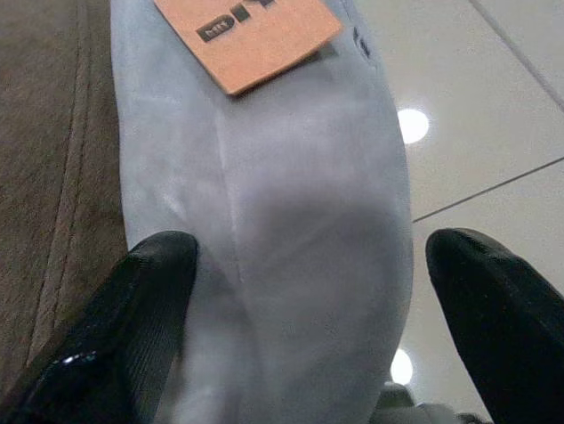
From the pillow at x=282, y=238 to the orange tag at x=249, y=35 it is 6.5 centimeters.
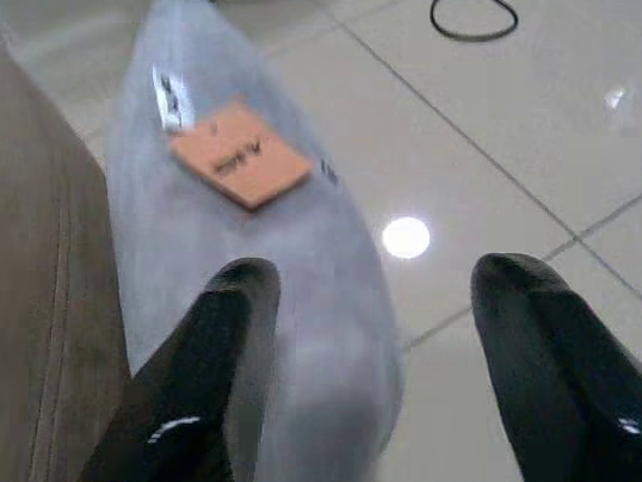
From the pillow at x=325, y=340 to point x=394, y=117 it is 59.4 centimeters.
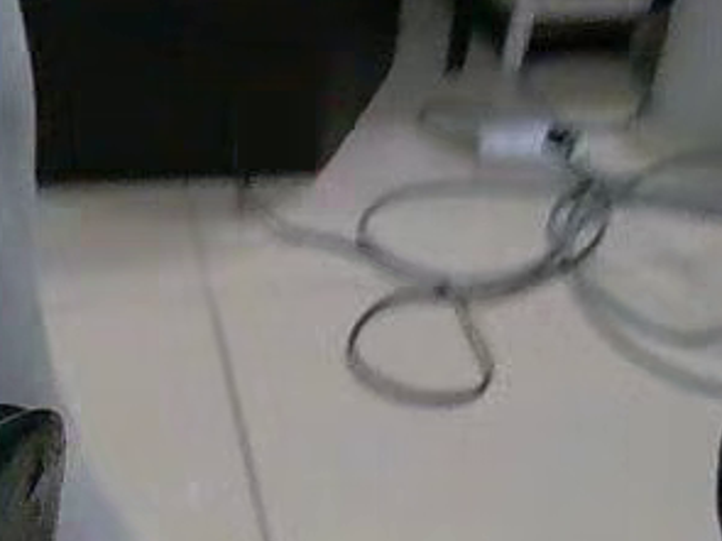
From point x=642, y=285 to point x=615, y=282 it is 2.9 centimeters.
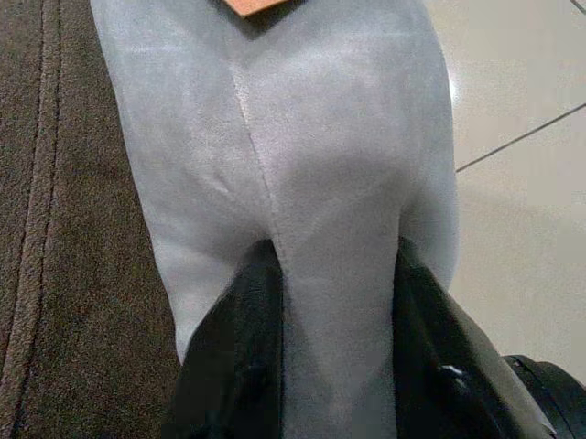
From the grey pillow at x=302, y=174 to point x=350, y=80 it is 2.1 centimeters.
